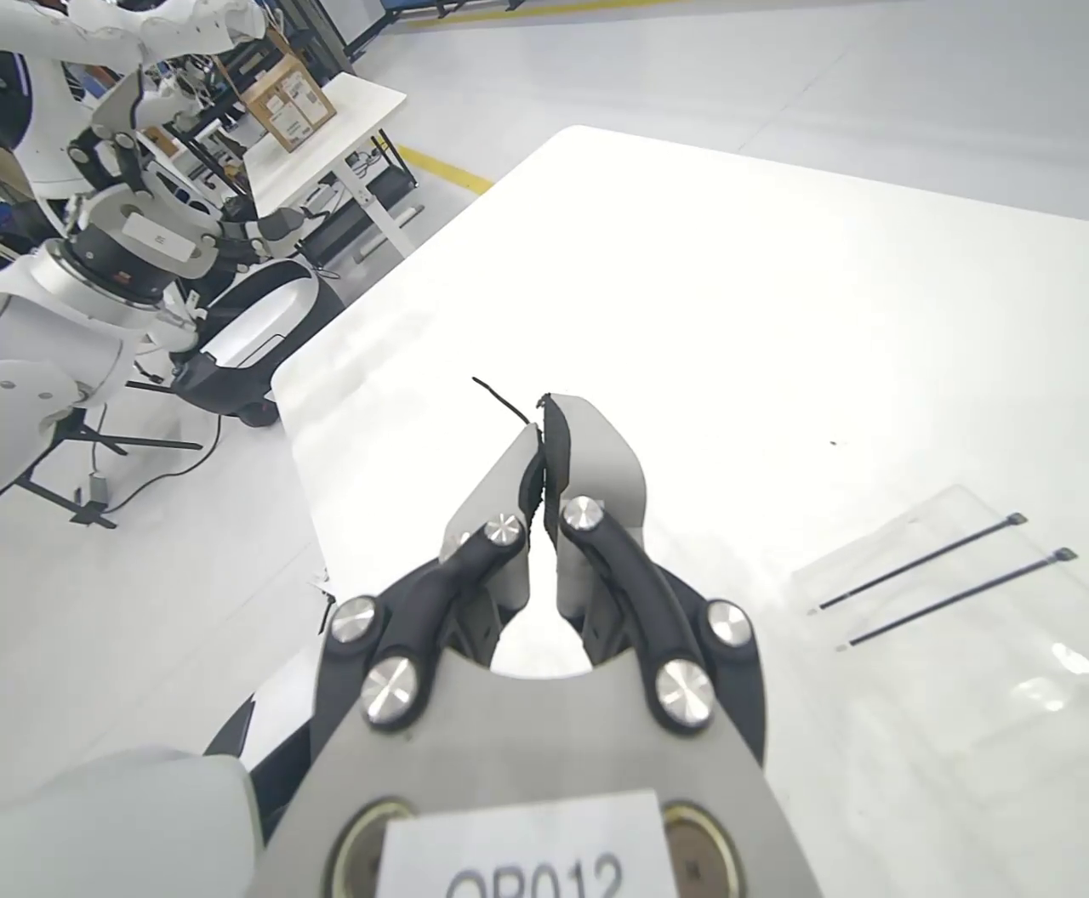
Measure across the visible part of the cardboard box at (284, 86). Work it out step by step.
Physical span ~ 22.7 cm
Endpoints: (252, 113), (306, 69)
Span in pixels = sqrt((306 - 252)**2 + (113 - 69)**2) = 70 px
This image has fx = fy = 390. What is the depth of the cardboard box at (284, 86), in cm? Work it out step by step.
Distance from the camera = focal length * physical span / span in pixels = 390 * 22.7 / 70 = 126.5 cm
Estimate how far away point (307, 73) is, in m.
1.24
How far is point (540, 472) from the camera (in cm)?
10.9
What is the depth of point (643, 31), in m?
1.90
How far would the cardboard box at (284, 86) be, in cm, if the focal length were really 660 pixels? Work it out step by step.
Distance from the camera = focal length * physical span / span in pixels = 660 * 22.7 / 70 = 214.0 cm
